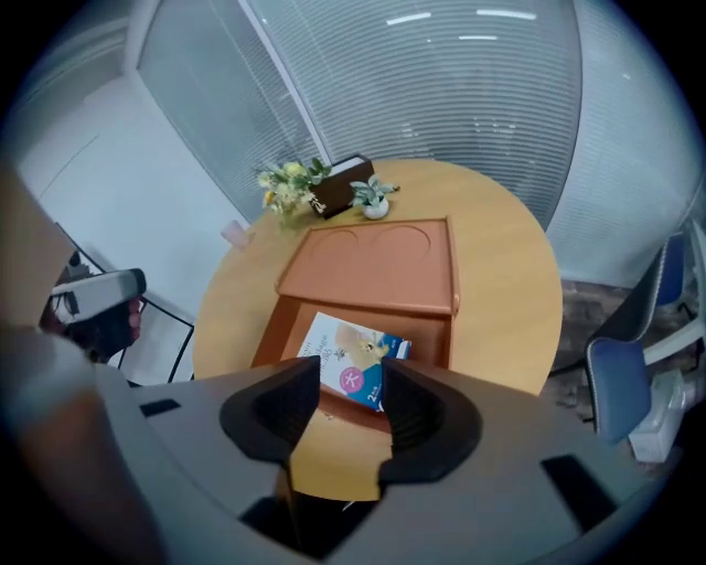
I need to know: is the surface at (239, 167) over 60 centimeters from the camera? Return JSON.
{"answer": true}
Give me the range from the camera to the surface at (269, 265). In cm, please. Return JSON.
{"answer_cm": 43.8}
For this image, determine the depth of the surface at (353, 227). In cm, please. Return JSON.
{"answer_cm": 27.9}
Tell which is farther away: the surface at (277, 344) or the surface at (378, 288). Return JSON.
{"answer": "surface at (277, 344)"}
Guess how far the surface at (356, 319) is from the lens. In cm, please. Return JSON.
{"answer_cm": 25.0}
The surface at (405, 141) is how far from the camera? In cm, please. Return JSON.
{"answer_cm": 57.5}
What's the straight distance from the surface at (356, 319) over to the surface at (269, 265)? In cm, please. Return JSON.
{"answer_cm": 31.8}
